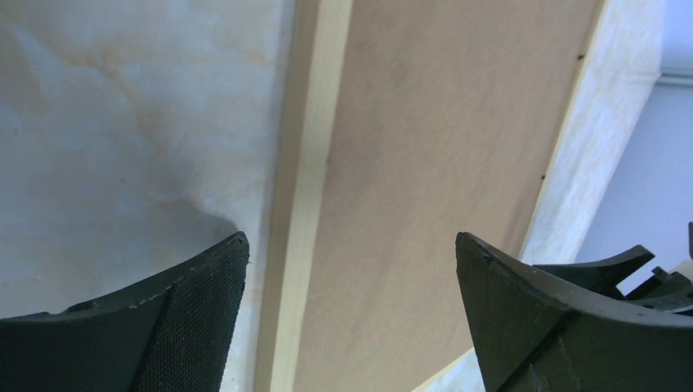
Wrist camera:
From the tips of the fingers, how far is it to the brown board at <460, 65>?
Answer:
About 5.4 inches from the brown board at <460, 65>.
